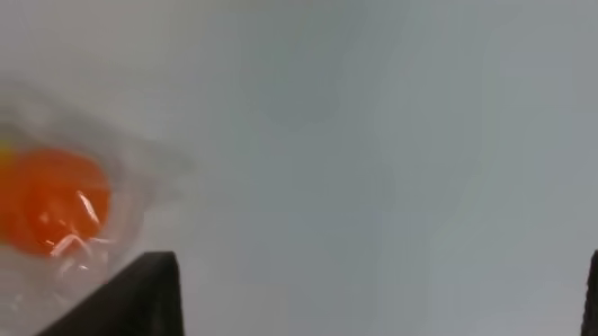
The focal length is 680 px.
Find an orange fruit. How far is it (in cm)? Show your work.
Pixel: (51, 202)
Opposite edges: (55, 148), (55, 255)
Size in pixels = 255 − 148 = 107 px
Actual size ≈ 8.4 cm
Distance = focal length × actual size / size in pixels = 680 × 8.4 / 107 = 53.4 cm
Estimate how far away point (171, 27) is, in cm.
59.6
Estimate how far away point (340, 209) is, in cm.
52.7
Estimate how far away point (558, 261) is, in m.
0.516
